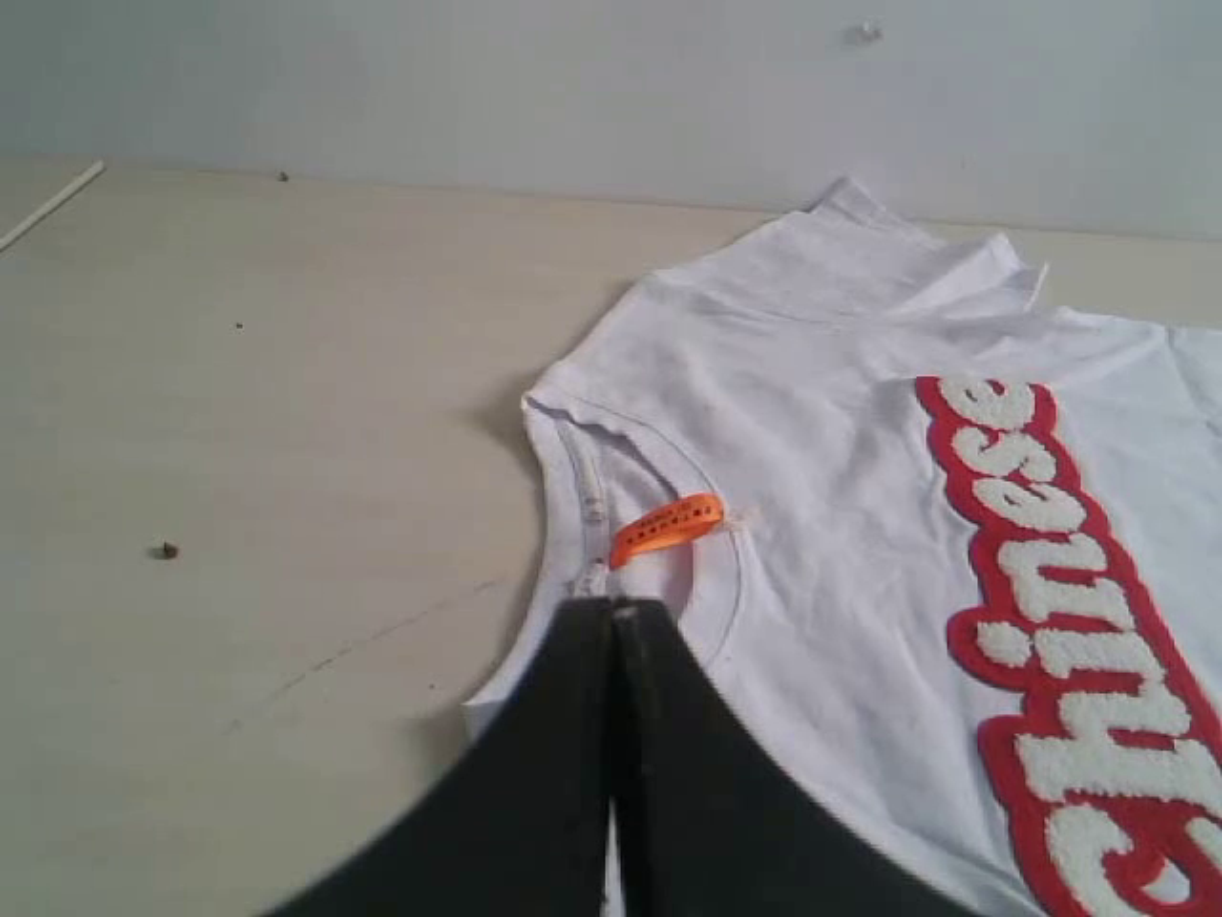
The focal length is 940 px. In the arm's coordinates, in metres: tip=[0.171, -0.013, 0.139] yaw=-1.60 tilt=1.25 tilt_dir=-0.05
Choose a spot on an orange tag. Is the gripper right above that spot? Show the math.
Orange tag: pixel (667, 526)
Where the gripper would land: below the picture
Gap right in the picture ≈ 0.033 m
Gap up in the picture ≈ 0.187 m
Picture right, in the arm's axes = (cos(yaw), sin(yaw)) = (cos(-1.60), sin(-1.60)) = (-0.029, -1.000)
Picture up, in the arm's axes = (-sin(yaw), cos(yaw)) = (1.000, -0.029)
Move = gap right · picture right + gap up · picture up = 0.033 · (-0.029, -1.000) + 0.187 · (1.000, -0.029) = (0.186, -0.038) m
Goal = tip + move = (0.171, -0.013) + (0.186, -0.038) = (0.357, -0.051) m
Length of the move = √(0.186² + (-0.038)²) = 0.190 m
Lined up (within 0.02 m)? 0.190 ≥ 0.02, so no
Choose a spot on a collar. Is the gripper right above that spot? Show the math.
Collar: pixel (587, 474)
Where the gripper would land: below the picture
Gap right in the picture ≈ 0.001 m
Gap up in the picture ≈ 0.233 m
Picture right, in the arm's axes = (cos(yaw), sin(yaw)) = (cos(-1.60), sin(-1.60)) = (-0.029, -1.000)
Picture up, in the arm's axes = (-sin(yaw), cos(yaw)) = (1.000, -0.029)
Move = gap right · picture right + gap up · picture up = 0.001 · (-0.029, -1.000) + 0.233 · (1.000, -0.029) = (0.233, -0.008) m
Goal = tip + move = (0.171, -0.013) + (0.233, -0.008) = (0.404, -0.021) m
Length of the move = √(0.233² + (-0.008)²) = 0.233 m
Lined up (within 0.02 m)? 0.233 ≥ 0.02, so no
